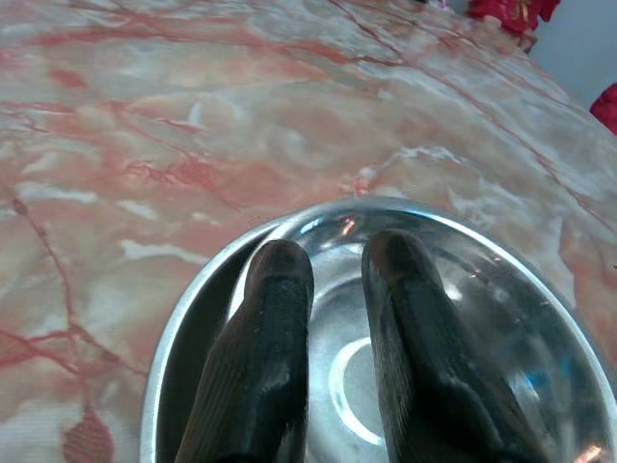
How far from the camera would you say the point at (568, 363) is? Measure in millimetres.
It's about 156 mm away.

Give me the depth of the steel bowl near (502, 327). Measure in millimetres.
Approximately 176 mm.

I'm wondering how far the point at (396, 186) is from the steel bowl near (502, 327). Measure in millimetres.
~143 mm

